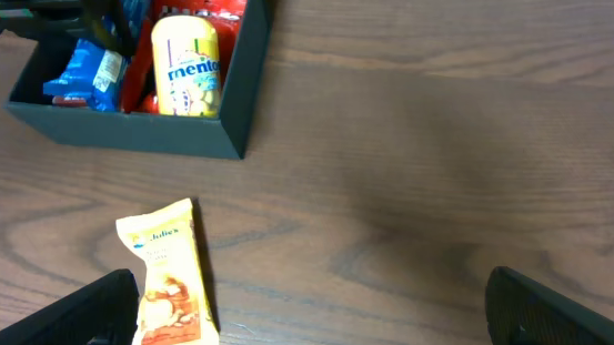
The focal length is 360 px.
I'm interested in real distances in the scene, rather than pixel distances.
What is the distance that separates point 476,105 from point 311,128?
0.17 meters

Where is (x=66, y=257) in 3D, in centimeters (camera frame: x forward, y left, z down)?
(33.1, 22.3, 7.9)

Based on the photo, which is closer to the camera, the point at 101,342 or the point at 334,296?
the point at 101,342

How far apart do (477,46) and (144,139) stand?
0.37 metres

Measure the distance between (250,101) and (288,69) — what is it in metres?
0.07

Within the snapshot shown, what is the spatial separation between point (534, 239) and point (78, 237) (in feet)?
1.36

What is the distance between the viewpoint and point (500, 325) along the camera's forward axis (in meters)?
0.09

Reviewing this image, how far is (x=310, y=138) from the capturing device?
1.199ft

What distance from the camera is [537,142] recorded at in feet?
1.15

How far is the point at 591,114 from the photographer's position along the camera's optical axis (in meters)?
0.36

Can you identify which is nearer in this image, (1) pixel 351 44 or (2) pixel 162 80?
(2) pixel 162 80

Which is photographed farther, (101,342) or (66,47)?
(66,47)

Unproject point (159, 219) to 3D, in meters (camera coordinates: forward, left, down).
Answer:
(0.317, 0.130, 0.041)

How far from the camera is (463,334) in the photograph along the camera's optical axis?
0.29 meters

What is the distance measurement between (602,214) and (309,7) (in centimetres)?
37.2

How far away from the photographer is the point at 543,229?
317mm

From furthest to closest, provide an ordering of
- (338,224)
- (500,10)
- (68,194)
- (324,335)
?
(500,10) > (68,194) > (338,224) > (324,335)

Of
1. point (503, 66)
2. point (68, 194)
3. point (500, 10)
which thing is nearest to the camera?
point (68, 194)

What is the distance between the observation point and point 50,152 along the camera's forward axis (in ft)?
1.23

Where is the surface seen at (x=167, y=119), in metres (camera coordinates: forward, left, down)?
(0.296, 0.116, -0.044)

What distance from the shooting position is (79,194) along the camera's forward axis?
1.165 feet

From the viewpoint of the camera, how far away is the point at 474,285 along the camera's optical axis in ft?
0.99

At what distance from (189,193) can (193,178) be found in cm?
1.6
